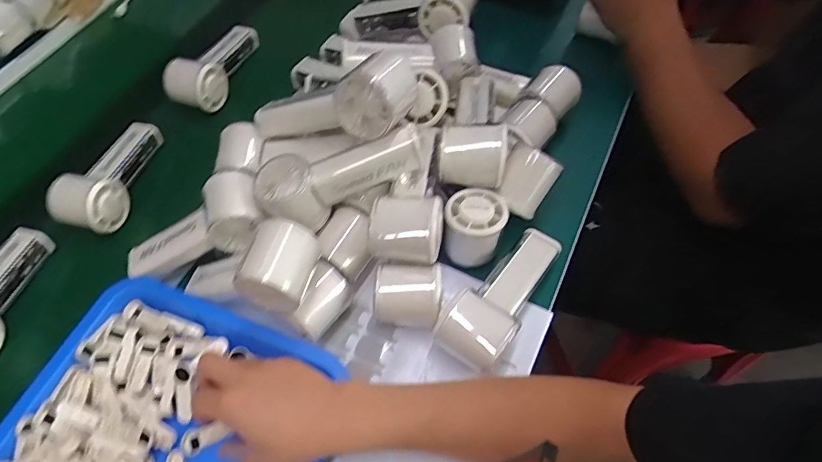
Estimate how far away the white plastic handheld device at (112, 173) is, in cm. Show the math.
Opposite edges: (136, 122), (84, 228)
True span ≈ 13.8 cm
Span in the image = √((136 - 84)² + (228 - 122)²) = 118 px
Focal length ≈ 440 px
Depth = focal length × true span / span in the image = 440 × 13.8 / 118 = 51.5 cm
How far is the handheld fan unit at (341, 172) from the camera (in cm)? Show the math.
Opposite edges: (257, 203), (428, 161)
True span ≈ 16.1 cm
Span in the image = √((428 - 257)² + (203 - 161)²) = 176 px
Depth = focal length × true span / span in the image = 440 × 16.1 / 176 = 40.3 cm
